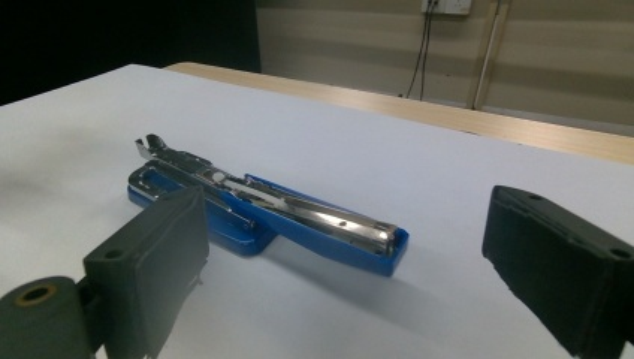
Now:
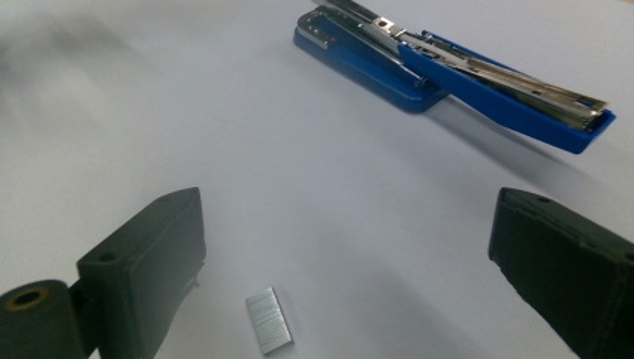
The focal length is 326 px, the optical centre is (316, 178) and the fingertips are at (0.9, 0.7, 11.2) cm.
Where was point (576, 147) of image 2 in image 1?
[386, 271]
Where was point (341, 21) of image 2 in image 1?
[171, 174]
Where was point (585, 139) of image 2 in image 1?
[389, 263]
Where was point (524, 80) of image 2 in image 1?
[332, 212]
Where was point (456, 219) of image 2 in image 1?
out of view
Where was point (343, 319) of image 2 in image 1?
out of view
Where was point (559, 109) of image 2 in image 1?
[362, 238]
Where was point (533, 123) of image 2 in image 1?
[348, 253]
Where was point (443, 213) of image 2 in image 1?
out of view
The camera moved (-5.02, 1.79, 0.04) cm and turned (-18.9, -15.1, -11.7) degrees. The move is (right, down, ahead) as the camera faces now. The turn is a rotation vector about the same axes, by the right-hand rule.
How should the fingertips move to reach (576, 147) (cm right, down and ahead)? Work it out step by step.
Same point in image 1: (386, 271)
Lens distortion: small
With the camera's turn undone = (386, 271) rotated by (18.9, 15.1, 11.7) degrees = (467, 186)
Shift in x = 467 − 576 = -109 px
Pixels from centre = 467 − 316 = 151 px
Depth = (focal length × move right − pixels from centre × move ahead) / shift = (326 × (-5.02) − 151 × 0.04) / (-109) = (-1636.52 − 6.04) / (-109) = -1642.56 / (-109) = 15.1 cm
Right of the camera ≈ 12.2 cm
Down from the camera ≈ -1.5 cm
Offset = (right, down, depth) − fingertips = (12.2, -1.5, 15.1) − (0.9, 0.7, 11.2) = (11.3, -2.2, 3.9) cm
Is that point where the fingertips would close? no
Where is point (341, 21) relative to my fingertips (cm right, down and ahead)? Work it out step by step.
Same point in image 1: (171, 174)
Lens distortion: small
With the camera's turn undone = (171, 174) rotated by (18.9, 15.1, 11.7) degrees = (273, 45)
Shift in x = 273 − 341 = -68 px
Pixels from centre = 273 − 316 = -43 px
Depth = (focal length × move right − pixels from centre × move ahead) / shift = (326 × (-5.02) − (-43) × 0.04) / (-68) = (-1636.52 − (-1.72)) / (-68) = -1634.8 / (-68) = 24.0 cm
Right of the camera = (x − centre x) × depth / focal length = (341 − 316) × 24.0 / 326 = 1.8 cm
Down from the camera = (y − centre y) × depth / focal length = (21 − 178) × 24.0 / 326 = -11.6 cm
Offset = (right, down, depth) − fingertips = (1.8, -11.6, 24.0) − (0.9, 0.7, 11.2) = (0.9, -12.3, 12.8) cm
Is that point where the fingertips would close? no
